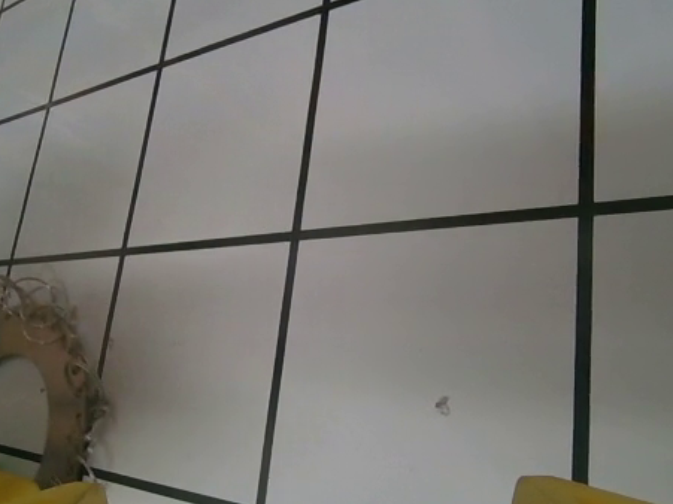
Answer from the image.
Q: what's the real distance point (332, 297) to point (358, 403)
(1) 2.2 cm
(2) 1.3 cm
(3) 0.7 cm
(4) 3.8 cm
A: (4)
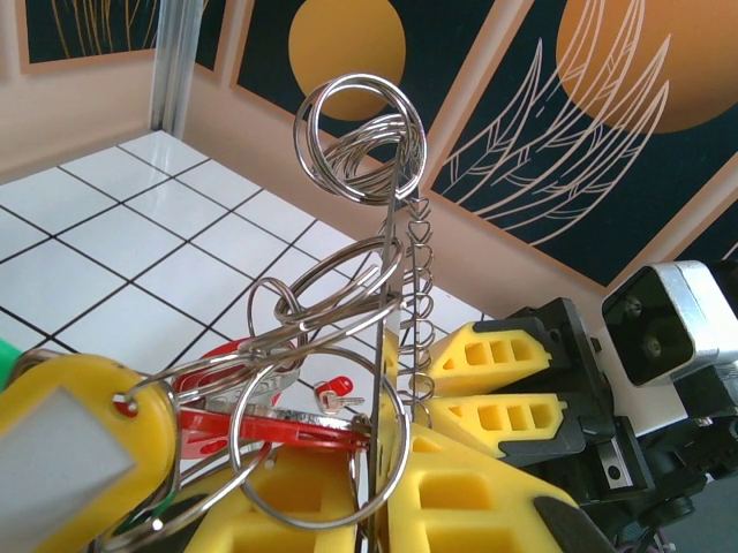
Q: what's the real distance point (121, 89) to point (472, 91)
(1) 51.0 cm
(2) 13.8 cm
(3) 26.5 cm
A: (1)
